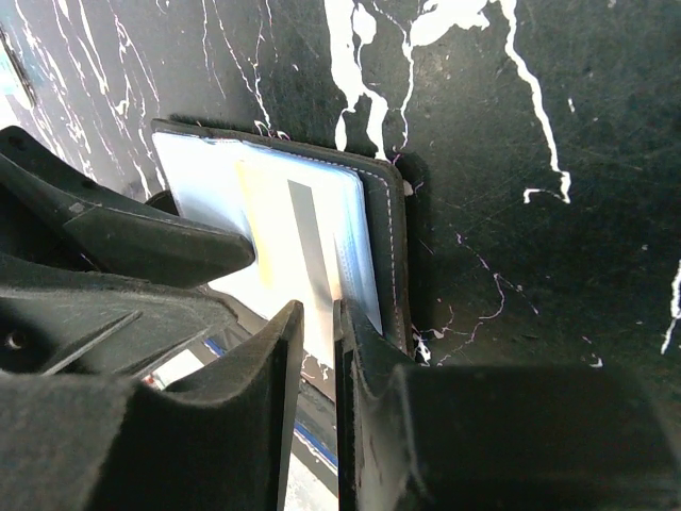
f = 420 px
- depth of the spot at pixel (238, 61): 14.6 cm.
- viewer distance to the spot at pixel (315, 245): 14.8 cm.
- less depth (the spot at pixel (88, 341) vs the spot at pixel (625, 102)): The spot at pixel (625, 102).
